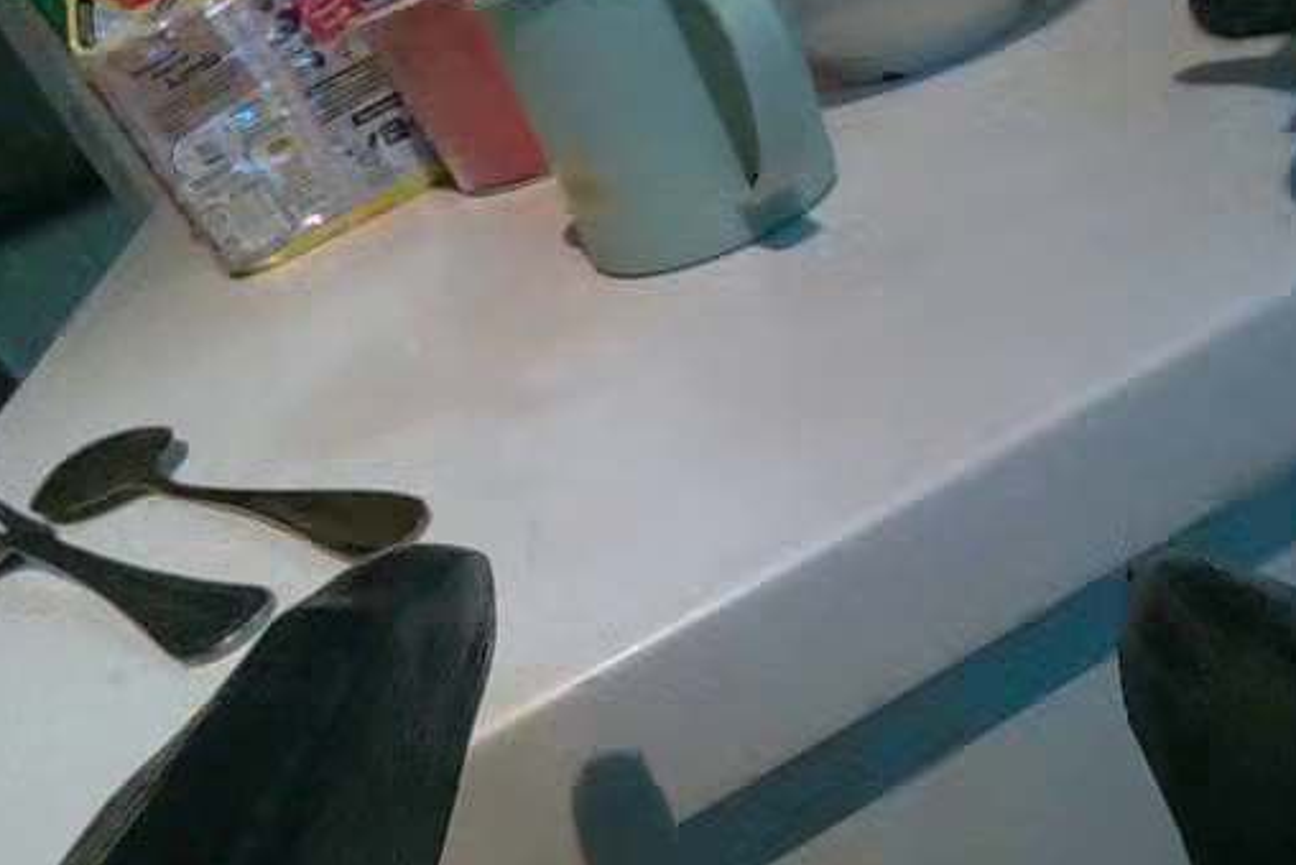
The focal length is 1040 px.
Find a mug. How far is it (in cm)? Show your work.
Location: (654, 54)
Edge pixels: (544, 146), (797, 37)
Size in pixels = sqrt((797 - 544)^2 + (146 - 37)^2) = 275 px
Real size ≈ 7.2 cm
Depth = focal length * real size / size in pixels = 1040 * 7.2 / 275 = 27.2 cm
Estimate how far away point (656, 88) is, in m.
0.255
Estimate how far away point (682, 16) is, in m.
0.249
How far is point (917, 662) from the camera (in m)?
0.172
